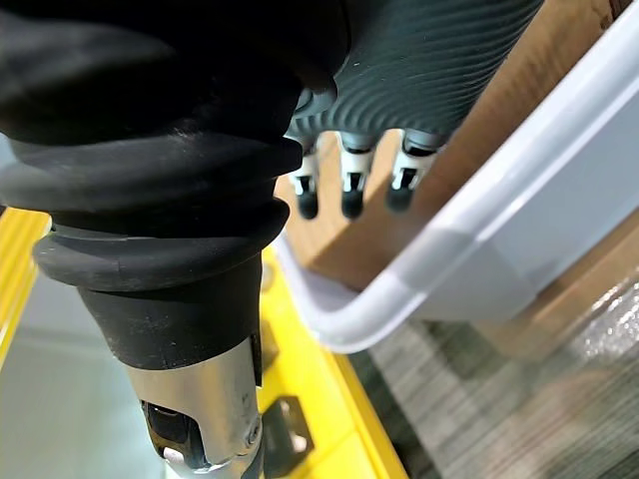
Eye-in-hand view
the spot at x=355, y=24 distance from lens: 6 centimetres
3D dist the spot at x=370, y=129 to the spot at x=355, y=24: 4 centimetres
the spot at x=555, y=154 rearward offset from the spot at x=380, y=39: 9 centimetres
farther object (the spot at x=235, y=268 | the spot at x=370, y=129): the spot at x=370, y=129
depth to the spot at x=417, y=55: 7 centimetres
